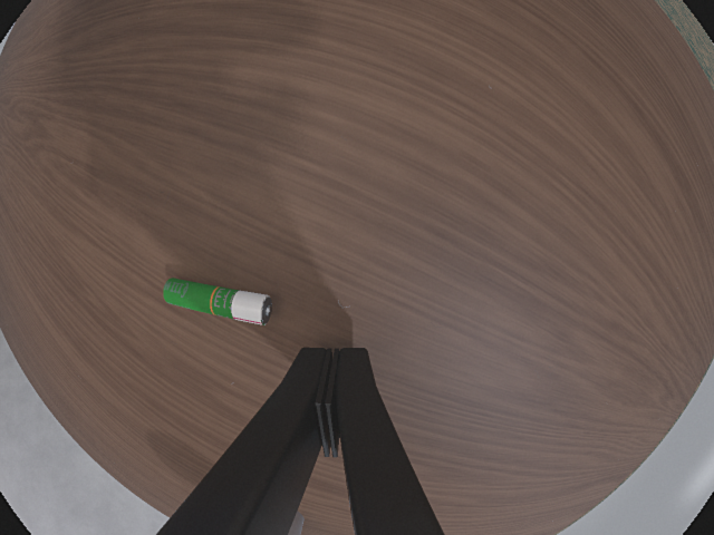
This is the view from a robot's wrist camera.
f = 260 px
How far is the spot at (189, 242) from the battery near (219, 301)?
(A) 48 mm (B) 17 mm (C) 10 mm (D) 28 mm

(D) 28 mm

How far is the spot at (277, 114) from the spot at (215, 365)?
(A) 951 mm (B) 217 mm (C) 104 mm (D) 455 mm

(C) 104 mm

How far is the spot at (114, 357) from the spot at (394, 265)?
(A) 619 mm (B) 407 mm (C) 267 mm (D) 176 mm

(D) 176 mm

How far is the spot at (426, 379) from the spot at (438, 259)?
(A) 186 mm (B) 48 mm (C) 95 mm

(B) 48 mm

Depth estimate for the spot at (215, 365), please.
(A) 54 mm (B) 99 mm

(B) 99 mm

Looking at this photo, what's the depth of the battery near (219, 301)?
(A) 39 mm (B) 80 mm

(B) 80 mm

